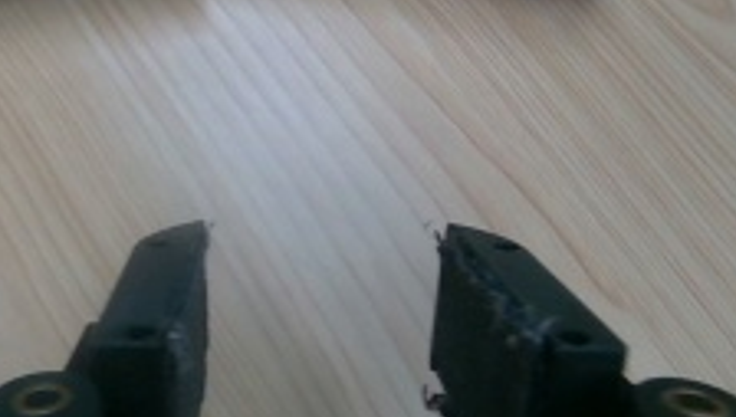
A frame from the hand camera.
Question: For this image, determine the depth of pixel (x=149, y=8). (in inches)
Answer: It's roughly 7.2 in from the lens.

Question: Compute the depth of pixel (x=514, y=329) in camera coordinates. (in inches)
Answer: The depth is 3.2 in.

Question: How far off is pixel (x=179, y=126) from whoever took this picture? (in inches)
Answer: Somewhere near 6.8 in.

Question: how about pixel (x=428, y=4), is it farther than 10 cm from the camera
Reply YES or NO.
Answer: YES

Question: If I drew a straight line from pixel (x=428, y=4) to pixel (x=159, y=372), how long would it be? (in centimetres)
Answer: They're about 16.1 cm apart.

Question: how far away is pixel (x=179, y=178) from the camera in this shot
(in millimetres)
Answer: About 169 mm.

